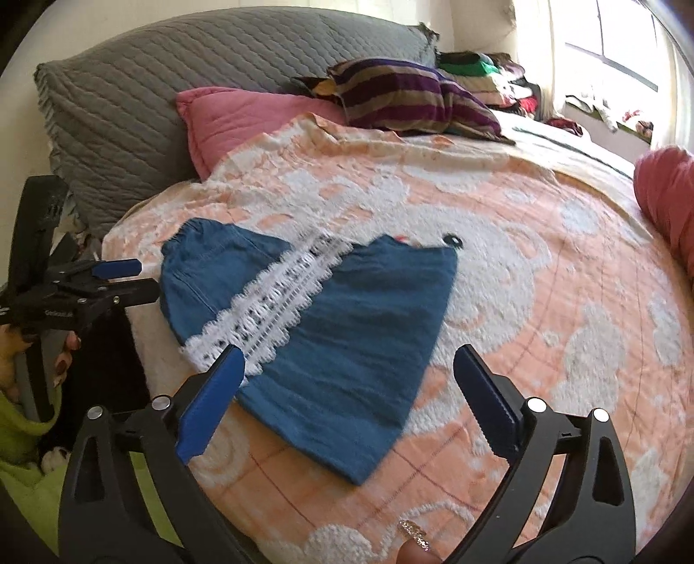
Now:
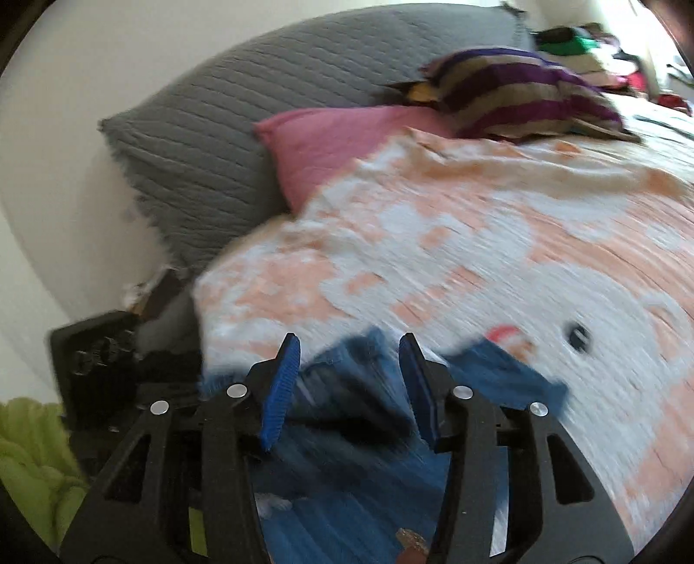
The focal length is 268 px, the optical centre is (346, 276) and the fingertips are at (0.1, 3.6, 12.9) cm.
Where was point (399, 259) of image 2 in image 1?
[303, 203]
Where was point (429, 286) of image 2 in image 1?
[331, 218]
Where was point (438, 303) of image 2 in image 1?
[341, 226]
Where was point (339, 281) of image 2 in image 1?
[253, 220]
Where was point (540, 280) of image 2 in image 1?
[417, 212]
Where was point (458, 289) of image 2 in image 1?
[355, 218]
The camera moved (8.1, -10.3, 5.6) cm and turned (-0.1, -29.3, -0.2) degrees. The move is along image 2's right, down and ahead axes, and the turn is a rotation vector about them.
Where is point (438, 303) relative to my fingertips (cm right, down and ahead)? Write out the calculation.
In image 1: (341, 226)
Lens distortion: small
With the camera's turn undone = (341, 226) rotated by (0.1, 29.3, 0.2) degrees = (490, 219)
Disparity in y = 219 - 303 = -84 px
Pixels from centre = 219 - 276 = -57 px
Depth = (focal length * move down - pixels from centre * move ahead) / disparity = (268 * (-10.3) - (-57) * 5.6) / (-84) = (-2760.4 - (-319.2)) / (-84) = -2441.2 / (-84) = 29.1 cm
Right of the camera: about 10.5 cm
Down from the camera: about 3.0 cm
Offset = (right, down, depth) - fingertips = (10.5, 3.0, 29.1) - (0.1, 3.6, 12.9) = (10.4, -0.6, 16.2) cm
Is that point where the fingertips would close? no
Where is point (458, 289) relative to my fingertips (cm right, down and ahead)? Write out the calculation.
In image 1: (355, 218)
Lens distortion: small
With the camera's turn undone = (355, 218) rotated by (0.1, 29.3, 0.2) degrees = (509, 208)
Disparity in y = 208 - 289 = -81 px
Pixels from centre = 208 - 276 = -68 px
Depth = (focal length * move down - pixels from centre * move ahead) / disparity = (268 * (-10.3) - (-68) * 5.6) / (-81) = (-2760.4 - (-380.8)) / (-81) = -2379.6 / (-81) = 29.4 cm
Right of the camera: about 13.2 cm
Down from the camera: about 1.4 cm
Offset = (right, down, depth) - fingertips = (13.2, 1.4, 29.4) - (0.1, 3.6, 12.9) = (13.1, -2.2, 16.5) cm
Is that point where the fingertips would close? no
